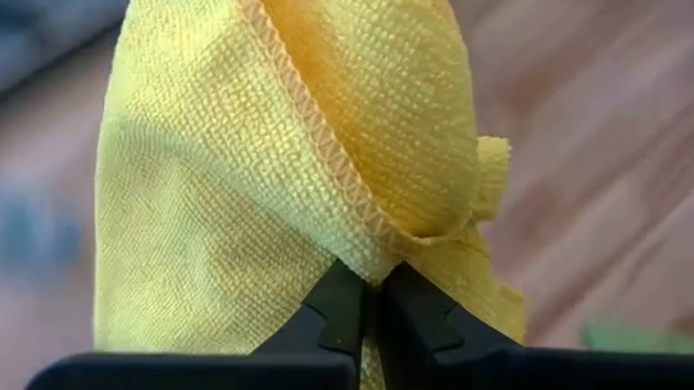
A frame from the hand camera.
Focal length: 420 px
(1) The spot at pixel (331, 150) from the yellow towel at (277, 159), distance?
Solution: 13 millimetres
(2) Is it the case that the yellow towel at (277, 159) lies farther from the camera than the spot at pixel (182, 302)?
a. Yes
b. No
Solution: b
(3) Quick one: the spot at pixel (331, 150) nearer the lens than the spot at pixel (634, 23)?
a. Yes
b. No
Solution: a
(4) Between the spot at pixel (16, 270) and the spot at pixel (203, 266), how far is it?
a. 152 millimetres
b. 81 millimetres
c. 43 millimetres
d. 283 millimetres
Solution: d
(5) Estimate how far from the lens the spot at pixel (203, 266) is.
a. 114 millimetres
b. 212 millimetres
Solution: a
(6) How far is the spot at pixel (234, 77) from the spot at pixel (634, 23)?
a. 661 millimetres
b. 190 millimetres
c. 436 millimetres
d. 288 millimetres
Solution: c
